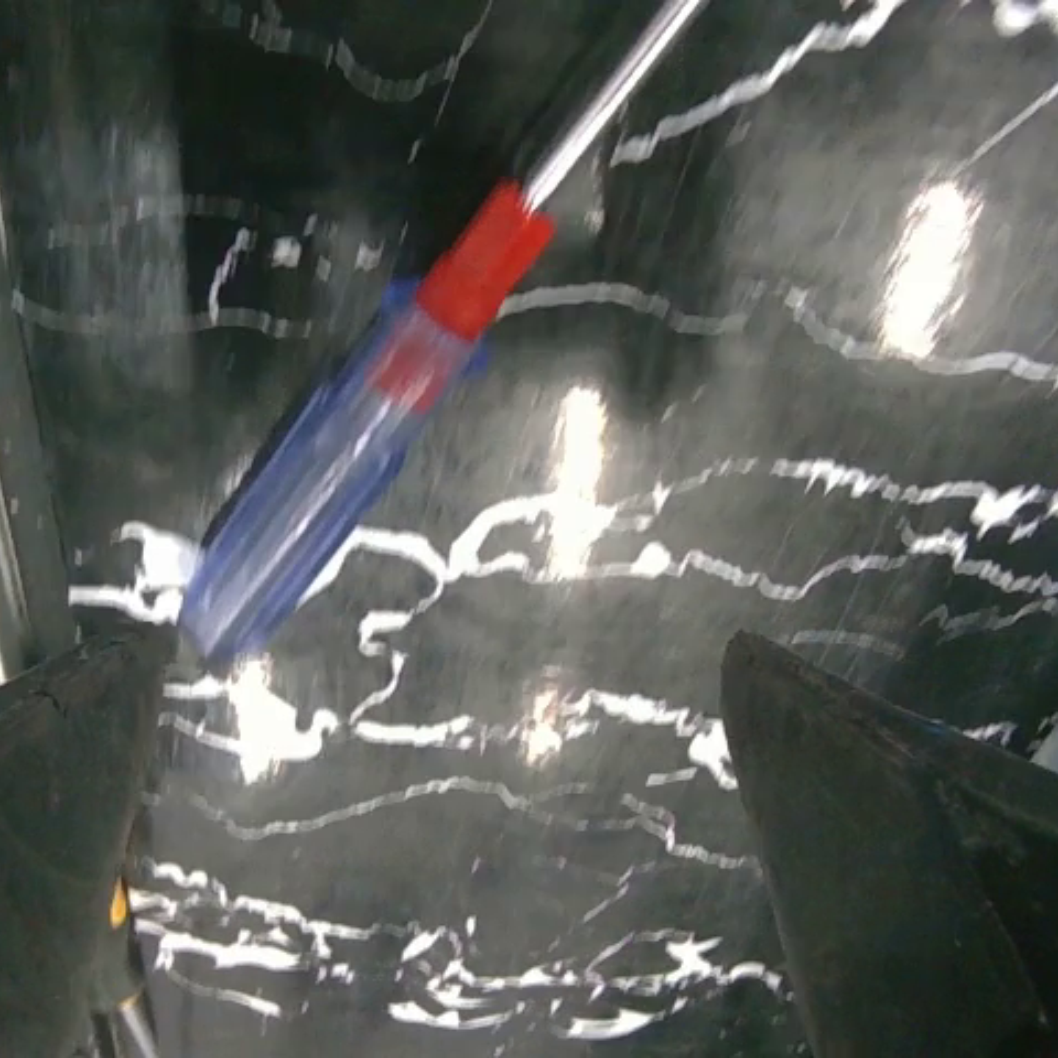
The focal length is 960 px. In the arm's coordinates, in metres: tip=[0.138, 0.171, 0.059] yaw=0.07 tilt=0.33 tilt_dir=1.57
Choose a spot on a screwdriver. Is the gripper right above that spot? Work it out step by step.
Screwdriver: at (322, 479)
Going straight down, the gripper lands at: (434, 509)
Gap right in the image ≈ -0.020 m
Gap up in the image ≈ 0.014 m
Image right, in the arm's axes = (cos(yaw), sin(yaw)) = (cos(0.07), sin(0.07)) = (0.998, 0.070)
Image up, in the arm's axes = (-sin(yaw), cos(yaw)) = (-0.070, 0.998)
Move = gap right × image right + gap up × image up = -0.020 × (0.998, 0.070) + 0.014 × (-0.070, 0.998) = (-0.021, 0.013) m
Goal = tip + move = (0.138, 0.171) + (-0.021, 0.013) = (0.117, 0.184) m
Length of the move = √((-0.021)² + 0.013²) = 0.025 m
Lined up (within 0.02 m)? 0.025 ≥ 0.02, so no
